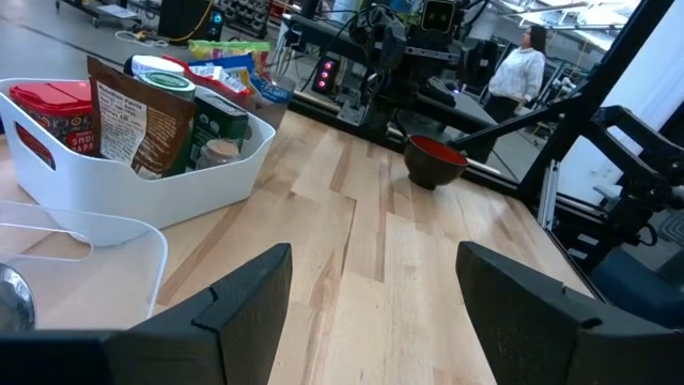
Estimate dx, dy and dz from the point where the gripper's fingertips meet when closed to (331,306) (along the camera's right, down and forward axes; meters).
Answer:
(-0.021, 0.076, 0.187)

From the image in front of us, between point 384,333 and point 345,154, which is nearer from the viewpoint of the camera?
point 384,333

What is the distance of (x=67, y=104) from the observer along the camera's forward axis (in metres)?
0.258

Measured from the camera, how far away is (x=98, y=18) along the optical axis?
10.387ft

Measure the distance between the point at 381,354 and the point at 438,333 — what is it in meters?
0.072

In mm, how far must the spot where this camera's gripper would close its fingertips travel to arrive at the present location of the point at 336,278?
227

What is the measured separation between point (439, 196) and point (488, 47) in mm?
245

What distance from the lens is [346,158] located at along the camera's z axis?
0.603m

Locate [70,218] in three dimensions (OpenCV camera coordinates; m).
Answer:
(-0.204, 0.017, 0.254)

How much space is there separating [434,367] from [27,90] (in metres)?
0.376

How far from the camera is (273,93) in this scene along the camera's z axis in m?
0.531

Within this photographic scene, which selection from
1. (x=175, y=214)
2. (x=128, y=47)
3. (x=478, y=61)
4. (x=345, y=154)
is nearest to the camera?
(x=175, y=214)

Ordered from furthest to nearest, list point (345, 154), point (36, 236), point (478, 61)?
point (345, 154) → point (478, 61) → point (36, 236)

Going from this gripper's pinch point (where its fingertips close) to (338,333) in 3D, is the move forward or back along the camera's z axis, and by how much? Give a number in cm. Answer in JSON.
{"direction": "forward", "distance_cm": 16.5}

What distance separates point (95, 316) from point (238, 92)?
0.999ft

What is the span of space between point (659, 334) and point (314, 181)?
0.450 meters

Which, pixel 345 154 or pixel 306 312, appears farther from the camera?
pixel 345 154

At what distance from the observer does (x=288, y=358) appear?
0.787 feet

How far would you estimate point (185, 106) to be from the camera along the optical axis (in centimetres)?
26.0

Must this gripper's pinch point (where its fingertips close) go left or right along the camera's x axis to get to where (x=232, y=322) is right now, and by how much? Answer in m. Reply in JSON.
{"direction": "left", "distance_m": 0.031}

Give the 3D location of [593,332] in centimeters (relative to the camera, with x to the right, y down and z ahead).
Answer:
(4.1, 2.3, 5.7)

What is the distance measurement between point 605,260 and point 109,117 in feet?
3.182

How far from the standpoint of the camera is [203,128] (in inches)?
14.31

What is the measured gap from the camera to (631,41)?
603 mm

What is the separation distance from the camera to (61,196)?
24.7 cm

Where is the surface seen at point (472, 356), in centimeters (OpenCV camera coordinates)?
(11.2, 14.1, 30.2)
